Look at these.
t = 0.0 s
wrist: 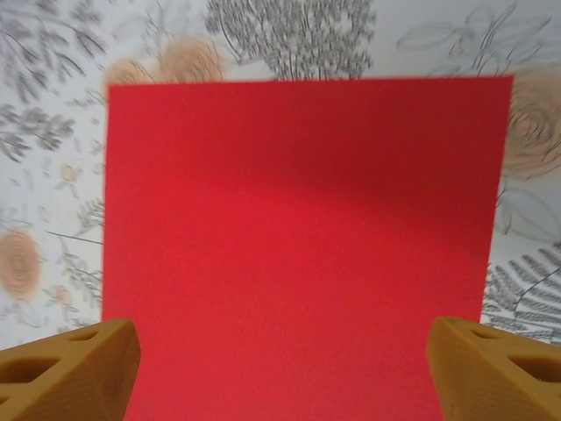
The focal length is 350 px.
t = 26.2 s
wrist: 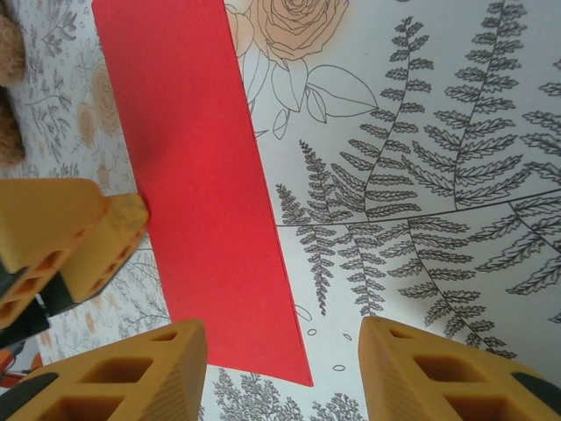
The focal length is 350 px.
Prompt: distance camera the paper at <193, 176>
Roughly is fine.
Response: Around 160 mm.

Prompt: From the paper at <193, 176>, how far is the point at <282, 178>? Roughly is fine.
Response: Around 55 mm.

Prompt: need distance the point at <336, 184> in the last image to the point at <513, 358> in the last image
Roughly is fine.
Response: Around 65 mm.

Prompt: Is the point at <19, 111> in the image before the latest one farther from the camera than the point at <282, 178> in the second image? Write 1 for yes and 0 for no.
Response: 1

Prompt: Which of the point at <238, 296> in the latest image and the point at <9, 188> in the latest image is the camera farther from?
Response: The point at <238, 296> in the latest image.

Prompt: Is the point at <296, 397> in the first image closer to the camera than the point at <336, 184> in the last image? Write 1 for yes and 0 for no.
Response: 0

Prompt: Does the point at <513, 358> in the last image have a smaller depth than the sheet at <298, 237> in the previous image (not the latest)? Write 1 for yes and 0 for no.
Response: 1

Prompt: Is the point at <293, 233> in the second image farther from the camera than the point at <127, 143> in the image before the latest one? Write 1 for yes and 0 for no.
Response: 0

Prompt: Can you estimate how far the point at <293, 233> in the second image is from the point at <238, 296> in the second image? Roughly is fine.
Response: Around 50 mm.

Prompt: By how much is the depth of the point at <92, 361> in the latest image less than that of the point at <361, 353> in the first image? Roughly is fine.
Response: 82 mm.

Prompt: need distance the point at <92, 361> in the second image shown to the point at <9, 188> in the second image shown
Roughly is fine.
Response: Around 83 mm.

